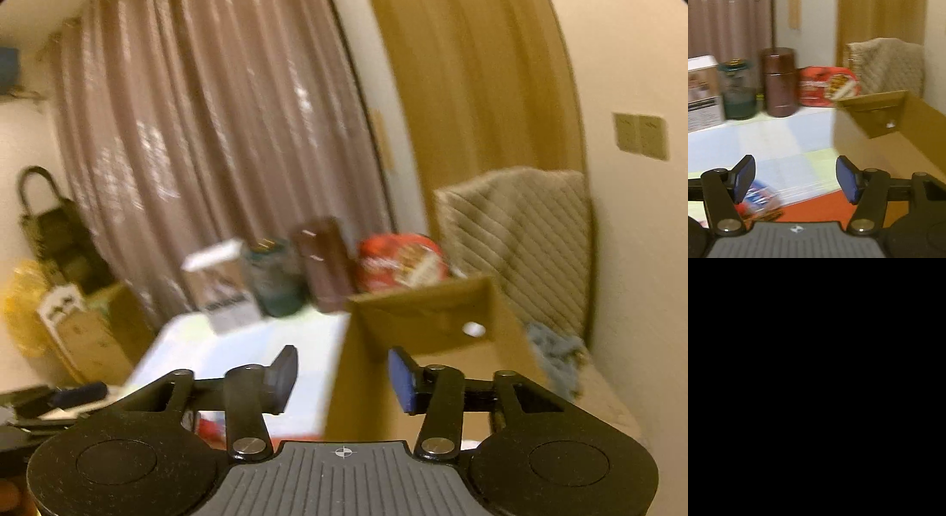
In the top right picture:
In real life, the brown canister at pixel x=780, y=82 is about 211 mm long.
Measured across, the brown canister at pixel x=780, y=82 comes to 115 mm.
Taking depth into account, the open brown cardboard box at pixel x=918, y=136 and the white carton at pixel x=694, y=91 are 600 mm apart.
